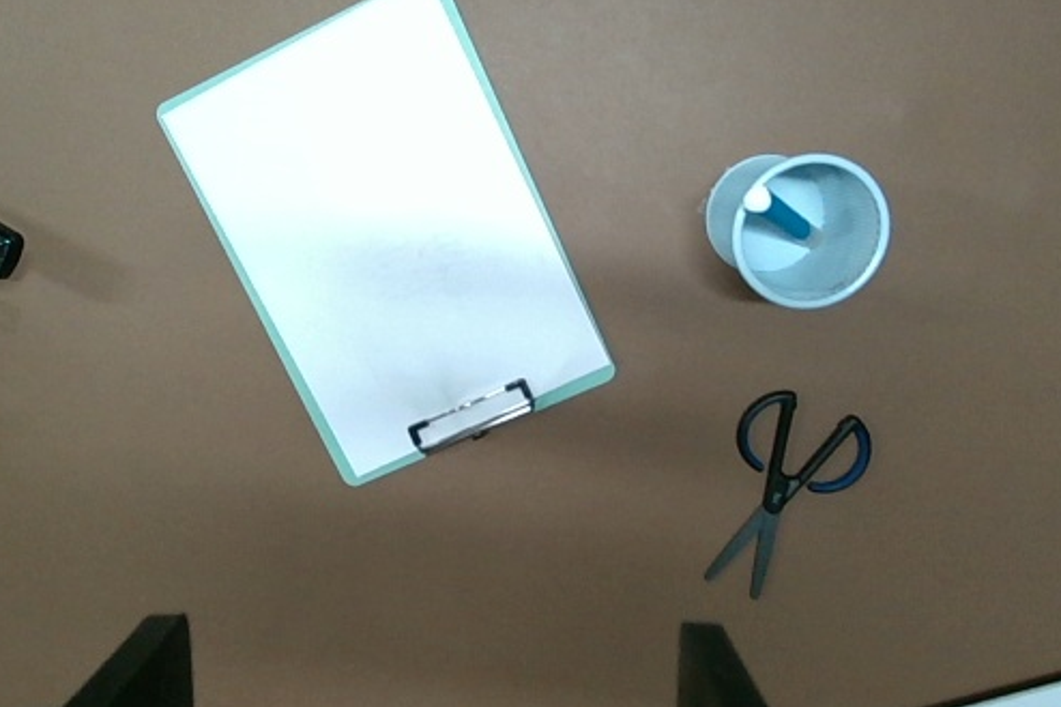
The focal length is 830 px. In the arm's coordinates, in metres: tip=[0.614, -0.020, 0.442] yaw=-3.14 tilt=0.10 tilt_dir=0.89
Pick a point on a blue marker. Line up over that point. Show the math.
Blue marker: at (785, 209)
Where the gripper would land: (513, 305)
Error right in the image ≈ 0.164 m
Error up in the image ≈ 0.071 m
Image right, in the arm's axes = (cos(yaw), sin(yaw)) = (cos(-3.14), sin(-3.14)) = (-1.000, -0.002)
Image up, in the arm's axes = (-sin(yaw), cos(yaw)) = (0.002, -1.000)
Move = error right × image right + error up × image up = 0.164 × (-1.000, -0.002) + 0.071 × (0.002, -1.000) = (-0.164, -0.071) m
New position = tip + move = (0.614, -0.020) + (-0.164, -0.071) = (0.450, -0.091) m
Distance to move = √((-0.164)² + (-0.071)²) = 0.179 m
Lined up before moving (within 0.02 m)? 0.179 ≥ 0.02, so no
